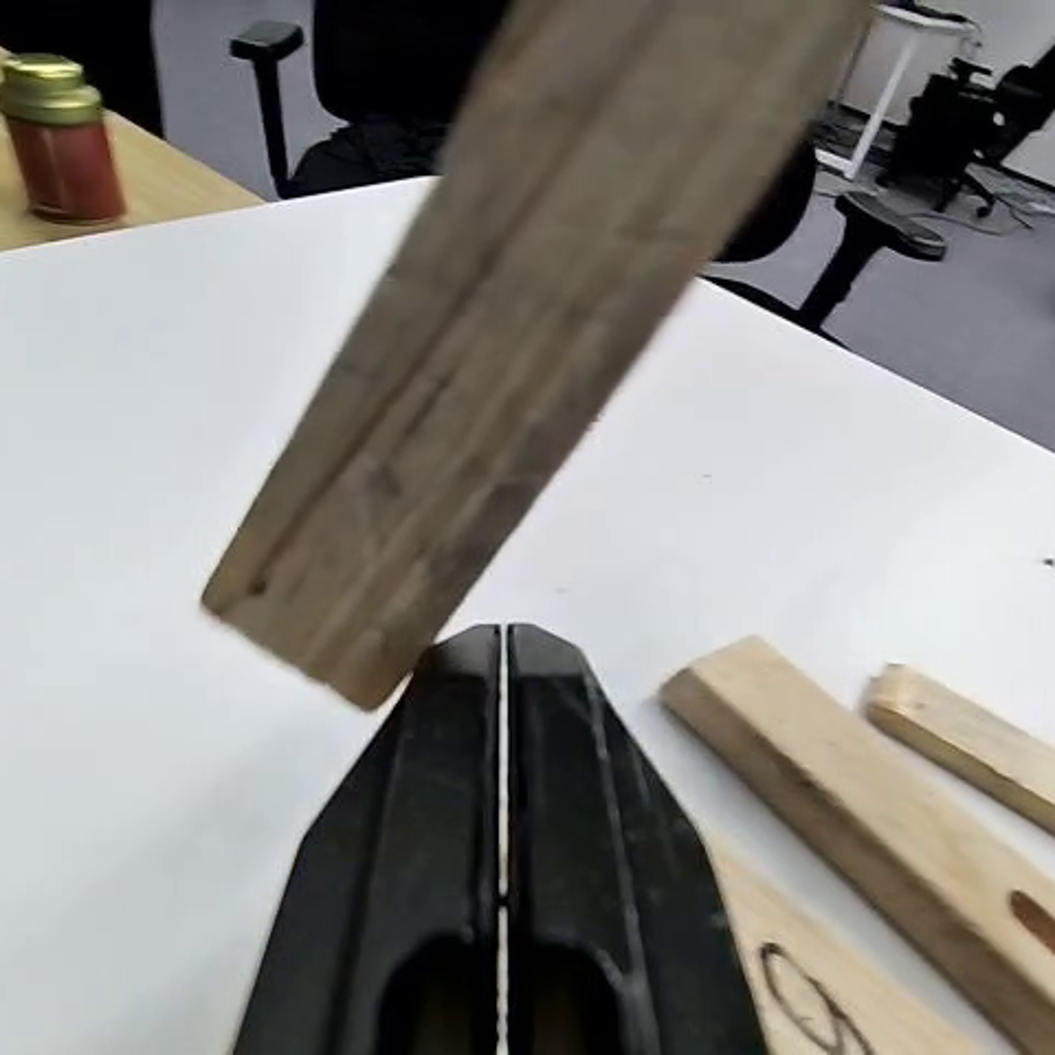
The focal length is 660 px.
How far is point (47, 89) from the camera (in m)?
0.37
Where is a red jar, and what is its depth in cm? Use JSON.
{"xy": [64, 139], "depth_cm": 38.9}
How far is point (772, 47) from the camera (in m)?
0.07
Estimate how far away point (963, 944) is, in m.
0.17
